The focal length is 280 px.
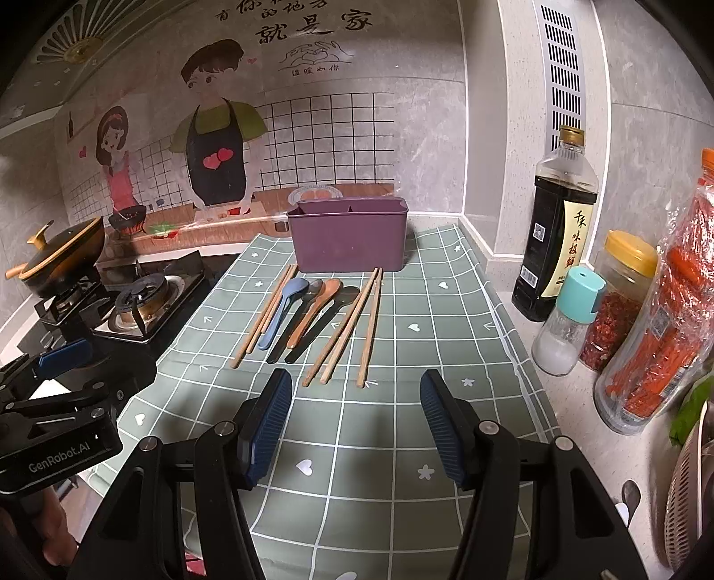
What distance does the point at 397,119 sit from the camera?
43.8 centimetres

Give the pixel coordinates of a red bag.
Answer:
[670,335]

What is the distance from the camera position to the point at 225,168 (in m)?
0.52

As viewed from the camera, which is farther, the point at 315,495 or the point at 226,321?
the point at 226,321

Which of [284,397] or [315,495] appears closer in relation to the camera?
[284,397]

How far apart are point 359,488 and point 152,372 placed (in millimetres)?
170

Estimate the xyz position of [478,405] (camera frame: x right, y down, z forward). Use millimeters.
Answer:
(118, 98, 234)

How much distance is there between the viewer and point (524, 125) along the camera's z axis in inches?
10.21

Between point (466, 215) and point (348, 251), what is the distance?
0.886ft

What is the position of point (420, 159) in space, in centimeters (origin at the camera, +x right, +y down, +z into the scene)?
(12.7, -28.5, 48.2)

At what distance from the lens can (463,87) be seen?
0.38 metres

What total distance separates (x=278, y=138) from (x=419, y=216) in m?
0.34

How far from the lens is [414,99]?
0.41m

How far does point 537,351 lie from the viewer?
26.6cm

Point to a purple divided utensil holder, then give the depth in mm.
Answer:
(349, 241), 425 mm

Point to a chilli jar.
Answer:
[620,299]

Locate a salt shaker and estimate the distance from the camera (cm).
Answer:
(567, 321), 22.1 cm

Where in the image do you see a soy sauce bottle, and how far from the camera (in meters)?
[558,232], 0.254 meters

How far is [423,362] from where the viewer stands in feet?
0.95

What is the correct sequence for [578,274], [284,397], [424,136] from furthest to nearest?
[424,136]
[578,274]
[284,397]

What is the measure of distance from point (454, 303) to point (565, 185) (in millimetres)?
224

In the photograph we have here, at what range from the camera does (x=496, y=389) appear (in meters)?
0.24
